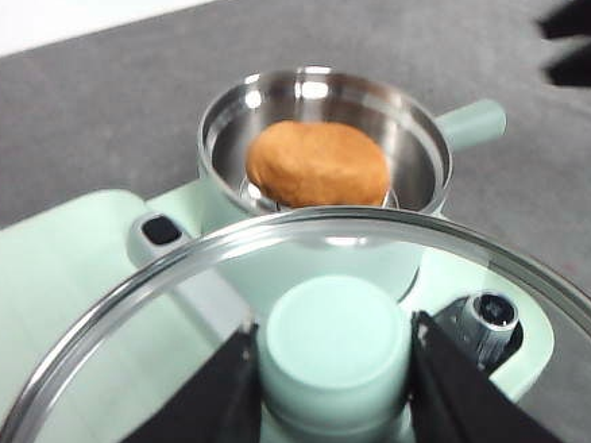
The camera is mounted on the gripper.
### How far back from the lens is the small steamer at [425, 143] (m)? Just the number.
0.398

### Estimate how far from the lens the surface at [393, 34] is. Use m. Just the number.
0.754

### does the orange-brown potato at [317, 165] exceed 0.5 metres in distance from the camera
no

